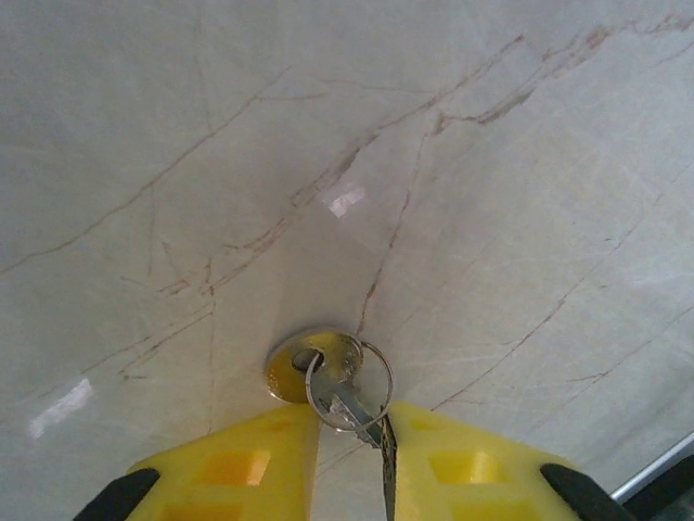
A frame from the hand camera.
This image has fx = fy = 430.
Query: Is pixel (x=574, y=310) at a shallower depth than the key at (x=294, y=370)?
A) Yes
B) No
Result: B
Query: I'd like the distance from the camera to pixel (x=104, y=396).
A) 7 millimeters
B) 34 millimeters
C) 73 millimeters
D) 16 millimeters
Result: C
Query: Which is the more faraway one, pixel (x=144, y=61) or pixel (x=611, y=102)?
A) pixel (x=611, y=102)
B) pixel (x=144, y=61)
Result: A
Query: How much distance separates the camera from pixel (x=640, y=204)?
A) 47 millimeters
B) 216 millimeters
C) 460 millimeters
D) 101 millimeters
Result: D
Query: How far is pixel (x=547, y=116) from me, looking through this camera?
A) 51 millimeters
B) 127 millimeters
C) 80 millimeters
D) 32 millimeters
Result: C
